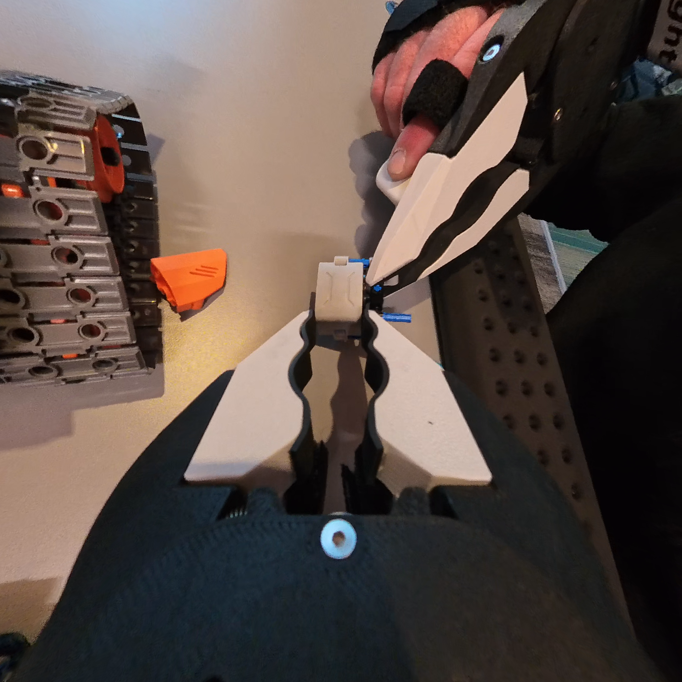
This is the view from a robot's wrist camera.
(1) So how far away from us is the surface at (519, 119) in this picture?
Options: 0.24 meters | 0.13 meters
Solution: 0.13 meters
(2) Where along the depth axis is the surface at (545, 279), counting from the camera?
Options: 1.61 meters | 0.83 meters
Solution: 1.61 meters
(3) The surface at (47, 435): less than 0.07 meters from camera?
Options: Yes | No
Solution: No
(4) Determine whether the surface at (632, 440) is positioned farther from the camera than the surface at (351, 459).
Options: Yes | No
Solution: Yes
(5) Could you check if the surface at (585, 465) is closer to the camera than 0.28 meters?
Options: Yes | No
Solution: Yes
